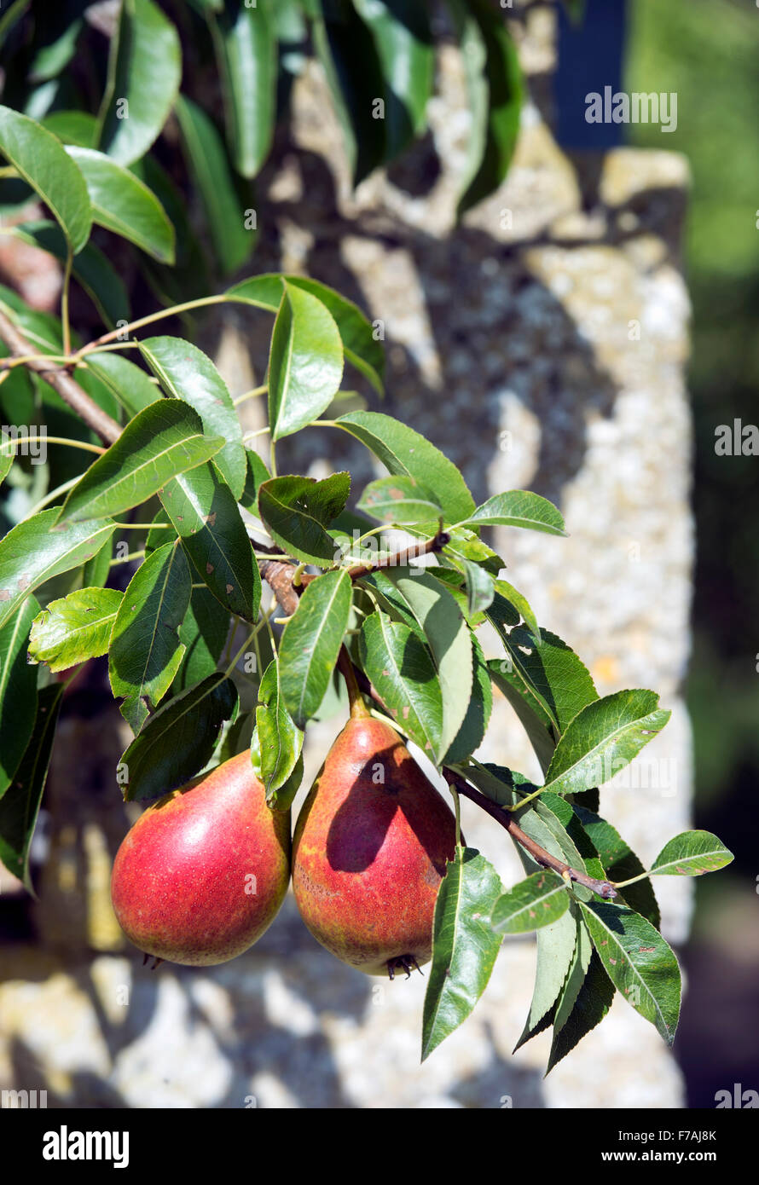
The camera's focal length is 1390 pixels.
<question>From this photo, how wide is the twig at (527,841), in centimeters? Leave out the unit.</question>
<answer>0.4</answer>
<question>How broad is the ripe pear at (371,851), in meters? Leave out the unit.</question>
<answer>0.055</answer>
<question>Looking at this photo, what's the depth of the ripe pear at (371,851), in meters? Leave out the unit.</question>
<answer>0.471</answer>
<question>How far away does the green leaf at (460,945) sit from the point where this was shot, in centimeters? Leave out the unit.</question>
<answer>45.0</answer>
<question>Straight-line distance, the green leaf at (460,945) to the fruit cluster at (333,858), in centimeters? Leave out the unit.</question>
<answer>5.3</answer>
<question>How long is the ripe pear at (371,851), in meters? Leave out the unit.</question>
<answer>0.093</answer>
